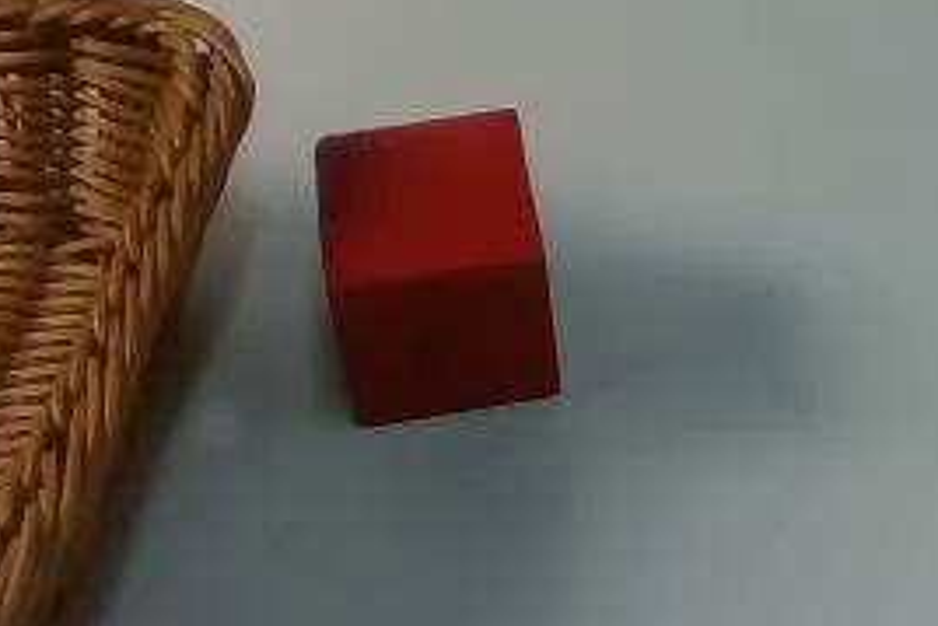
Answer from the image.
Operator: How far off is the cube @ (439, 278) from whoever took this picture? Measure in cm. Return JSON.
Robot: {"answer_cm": 46.2}
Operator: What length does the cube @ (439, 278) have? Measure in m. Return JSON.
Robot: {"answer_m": 0.066}
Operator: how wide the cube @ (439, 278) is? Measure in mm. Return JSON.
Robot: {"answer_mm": 47}
